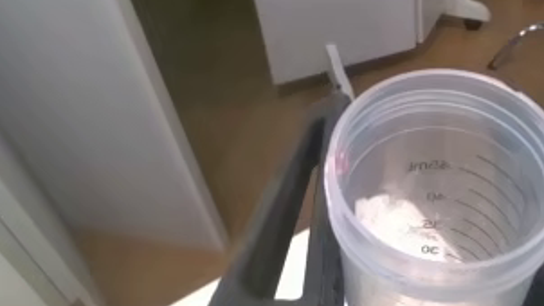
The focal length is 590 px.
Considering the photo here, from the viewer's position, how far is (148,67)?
970mm

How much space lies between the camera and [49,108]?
40.86 inches

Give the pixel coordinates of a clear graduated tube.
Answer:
(445, 238)

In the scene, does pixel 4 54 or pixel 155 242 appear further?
pixel 155 242

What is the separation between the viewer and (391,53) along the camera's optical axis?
153.0 centimetres

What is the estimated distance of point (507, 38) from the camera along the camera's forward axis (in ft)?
5.087

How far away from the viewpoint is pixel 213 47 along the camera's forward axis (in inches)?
68.86

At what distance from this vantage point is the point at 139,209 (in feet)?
4.004

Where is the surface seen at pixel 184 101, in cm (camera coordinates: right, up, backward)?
(-22.0, 13.6, -159.9)

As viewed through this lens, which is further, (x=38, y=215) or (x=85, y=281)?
(x=85, y=281)

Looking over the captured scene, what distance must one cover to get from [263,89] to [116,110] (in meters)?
0.616

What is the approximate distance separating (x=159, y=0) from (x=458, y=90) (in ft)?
6.459

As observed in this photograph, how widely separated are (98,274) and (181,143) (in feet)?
1.222

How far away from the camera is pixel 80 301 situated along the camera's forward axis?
1.031 metres

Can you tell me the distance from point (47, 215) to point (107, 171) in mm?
123

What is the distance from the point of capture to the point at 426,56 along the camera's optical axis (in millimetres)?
1555

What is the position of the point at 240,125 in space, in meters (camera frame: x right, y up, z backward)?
(-0.071, 0.071, -1.501)

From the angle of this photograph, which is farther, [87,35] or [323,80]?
[323,80]
